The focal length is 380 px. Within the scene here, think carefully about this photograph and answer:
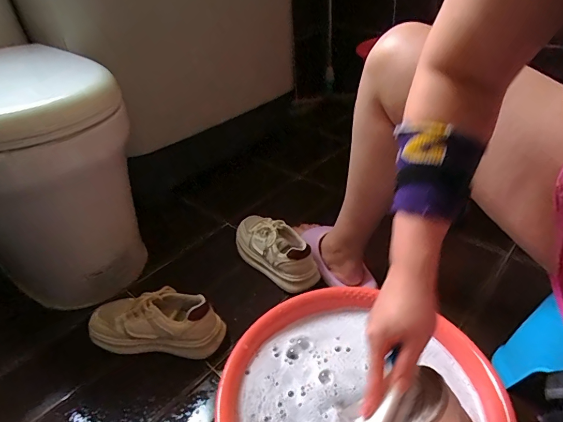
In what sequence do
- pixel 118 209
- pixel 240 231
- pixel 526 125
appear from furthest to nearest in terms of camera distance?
1. pixel 240 231
2. pixel 118 209
3. pixel 526 125

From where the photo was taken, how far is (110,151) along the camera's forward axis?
0.65m

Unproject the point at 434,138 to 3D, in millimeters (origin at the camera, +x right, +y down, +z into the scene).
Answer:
(152, -72, 377)

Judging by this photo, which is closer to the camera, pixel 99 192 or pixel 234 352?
pixel 234 352

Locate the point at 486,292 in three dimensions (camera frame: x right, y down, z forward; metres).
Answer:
(0.411, 0.165, 0.762)

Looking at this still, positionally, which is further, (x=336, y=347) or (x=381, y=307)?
(x=336, y=347)

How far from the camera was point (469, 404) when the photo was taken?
0.50 m

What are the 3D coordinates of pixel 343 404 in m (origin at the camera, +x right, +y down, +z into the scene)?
(0.085, 0.263, 0.516)

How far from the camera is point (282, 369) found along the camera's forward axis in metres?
0.56

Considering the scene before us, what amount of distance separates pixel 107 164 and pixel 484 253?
743mm

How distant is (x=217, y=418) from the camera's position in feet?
1.58

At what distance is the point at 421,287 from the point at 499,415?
23.7 cm

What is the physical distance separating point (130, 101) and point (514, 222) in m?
0.78

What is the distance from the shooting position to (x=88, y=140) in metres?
0.59

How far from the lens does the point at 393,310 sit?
38.9cm

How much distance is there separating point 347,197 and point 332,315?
220 millimetres

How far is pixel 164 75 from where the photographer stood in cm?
93.4

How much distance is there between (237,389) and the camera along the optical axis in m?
0.53

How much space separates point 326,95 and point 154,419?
4.096 feet

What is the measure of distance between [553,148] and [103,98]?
2.048ft

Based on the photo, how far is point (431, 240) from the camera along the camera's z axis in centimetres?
38.0

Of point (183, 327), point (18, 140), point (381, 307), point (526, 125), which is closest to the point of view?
point (381, 307)

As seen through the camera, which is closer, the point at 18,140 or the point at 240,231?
the point at 18,140
